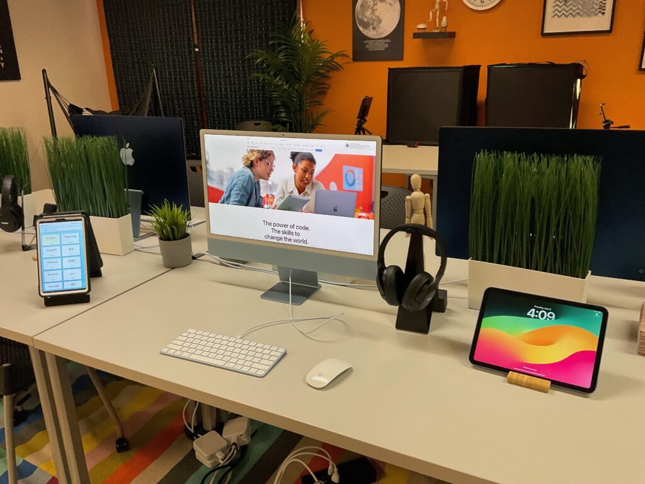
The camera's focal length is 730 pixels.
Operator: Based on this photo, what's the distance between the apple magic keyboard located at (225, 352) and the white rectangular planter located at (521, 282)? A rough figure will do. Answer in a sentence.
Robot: From the apple magic keyboard located at (225, 352) to the white rectangular planter located at (521, 282) it is 0.8 metres.
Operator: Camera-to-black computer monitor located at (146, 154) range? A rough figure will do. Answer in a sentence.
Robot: The z-distance from the camera to the black computer monitor located at (146, 154) is 2.5 metres.
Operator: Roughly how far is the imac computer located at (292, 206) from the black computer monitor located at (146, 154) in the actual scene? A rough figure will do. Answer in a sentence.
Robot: From the imac computer located at (292, 206) to the black computer monitor located at (146, 154) it is 0.7 metres.
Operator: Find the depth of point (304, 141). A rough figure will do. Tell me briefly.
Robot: The distance between the lens and point (304, 141) is 1.9 metres.
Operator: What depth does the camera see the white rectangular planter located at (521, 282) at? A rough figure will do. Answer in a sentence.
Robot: The depth of the white rectangular planter located at (521, 282) is 1.9 metres.
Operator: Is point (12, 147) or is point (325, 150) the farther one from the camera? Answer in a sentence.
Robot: Comparing point (12, 147) with point (325, 150), the object at greater depth is point (12, 147).
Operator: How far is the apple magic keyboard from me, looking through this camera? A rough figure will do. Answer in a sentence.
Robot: The range from the camera to the apple magic keyboard is 1.8 metres.
